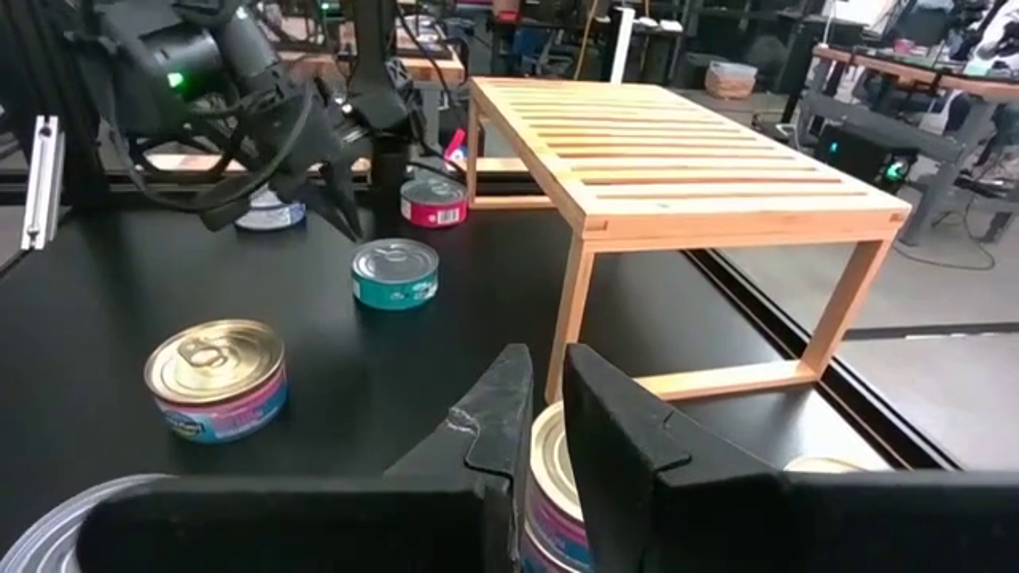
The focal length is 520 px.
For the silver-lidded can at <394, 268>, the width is 7.8 cm.
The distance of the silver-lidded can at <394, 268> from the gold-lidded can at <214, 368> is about 18.7 cm.
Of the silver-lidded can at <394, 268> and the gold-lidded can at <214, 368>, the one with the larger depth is the silver-lidded can.
